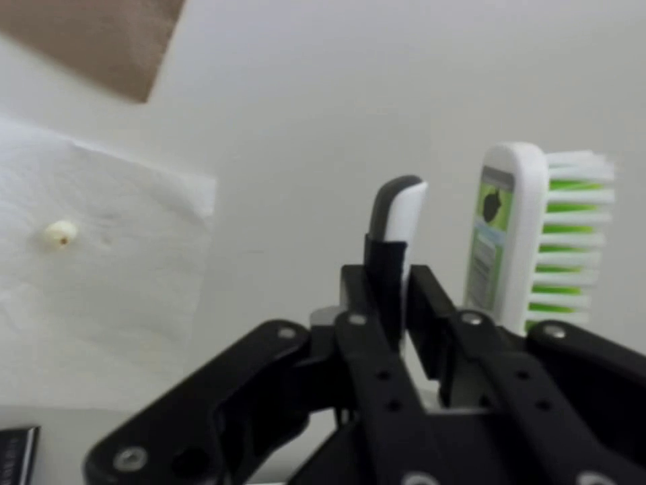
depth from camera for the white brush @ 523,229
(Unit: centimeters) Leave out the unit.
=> 15.4
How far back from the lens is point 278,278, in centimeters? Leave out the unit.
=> 29.0
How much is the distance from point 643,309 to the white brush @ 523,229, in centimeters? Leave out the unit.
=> 20.2
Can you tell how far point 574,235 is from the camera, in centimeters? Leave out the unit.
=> 16.1
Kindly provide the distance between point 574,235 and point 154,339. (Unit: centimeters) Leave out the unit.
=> 24.5
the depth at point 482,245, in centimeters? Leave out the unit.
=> 17.4
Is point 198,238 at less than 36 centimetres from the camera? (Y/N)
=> Y
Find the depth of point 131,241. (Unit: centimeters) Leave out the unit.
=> 27.4
